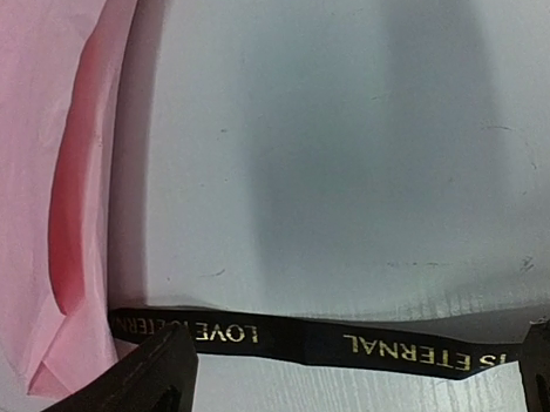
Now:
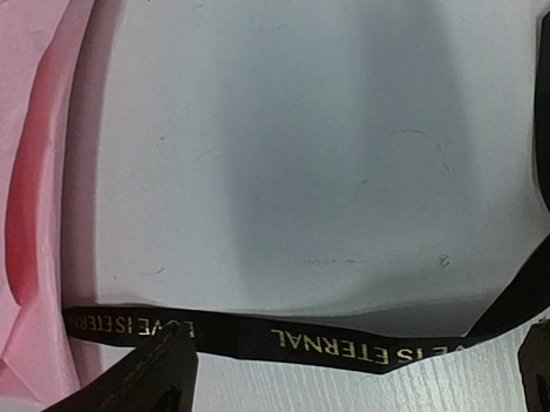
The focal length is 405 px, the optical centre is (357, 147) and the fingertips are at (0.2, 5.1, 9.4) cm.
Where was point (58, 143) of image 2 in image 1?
[105, 137]
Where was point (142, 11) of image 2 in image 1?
out of view
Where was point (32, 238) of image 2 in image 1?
[77, 239]
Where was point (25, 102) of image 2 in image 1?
[68, 93]
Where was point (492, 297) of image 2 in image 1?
out of view
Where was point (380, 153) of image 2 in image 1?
[467, 150]
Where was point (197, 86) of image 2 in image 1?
[263, 75]
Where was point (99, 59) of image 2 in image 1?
[149, 44]
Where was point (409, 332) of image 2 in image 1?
[494, 338]
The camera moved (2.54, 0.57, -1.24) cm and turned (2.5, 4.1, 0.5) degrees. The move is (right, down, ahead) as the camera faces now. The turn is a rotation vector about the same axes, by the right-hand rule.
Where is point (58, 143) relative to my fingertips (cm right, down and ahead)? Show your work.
Same point in image 1: (105, 137)
Lens distortion: noticeable, but triangulation still works here
Without the rotation = (105, 137) rotated by (-2.5, -4.1, -0.5) degrees = (63, 157)
Shift in y = 157 - 143 = 14 px
Pixels from centre = 157 - 147 = 10 px
Depth = (focal length × move down - pixels from centre × move ahead) / shift = (405 × 0.57 - 10 × (-1.24)) / 14 = (230.85 - (-12.4)) / 14 = 243.25 / 14 = 17.4 cm
Right of the camera ≈ -15.9 cm
Down from the camera ≈ -0.2 cm
Offset = (right, down, depth) - fingertips = (-15.9, -0.2, 17.4) - (0.2, 5.1, 9.4) = (-16.1, -5.3, 8.0) cm
If I closed now, would that point be between the fingertips? no
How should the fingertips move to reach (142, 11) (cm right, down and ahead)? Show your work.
Same point in image 1: out of view, so can't triangulate
Depth ≈ 21.9 cm
Right of the camera ≈ -13.4 cm
Down from the camera ≈ -8.5 cm
Offset = (right, down, depth) - fingertips = (-13.4, -8.5, 21.9) - (0.2, 5.1, 9.4) = (-13.6, -13.6, 12.5) cm
If I closed now, would that point be between the fingertips? no
